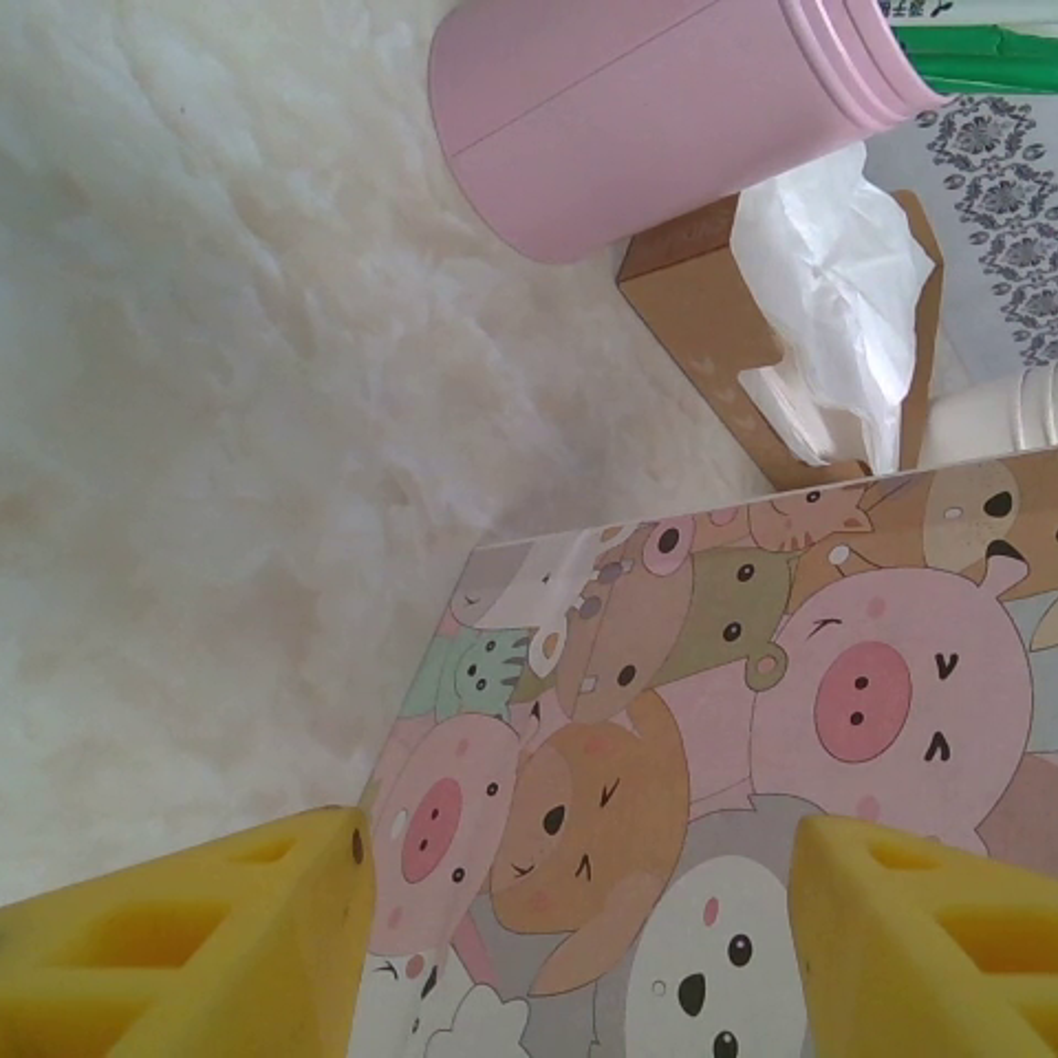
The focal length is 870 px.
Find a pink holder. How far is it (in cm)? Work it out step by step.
Position in the image: (594, 120)
Endpoints: (437, 131), (880, 131)
Size in the image = 880 - 437 = 443 px
Actual size ≈ 15.4 cm
Distance = focal length * actual size / size in the image = 870 * 15.4 / 443 = 30.2 cm
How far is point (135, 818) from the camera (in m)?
0.216
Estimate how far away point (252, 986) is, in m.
0.063
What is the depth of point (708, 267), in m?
0.362
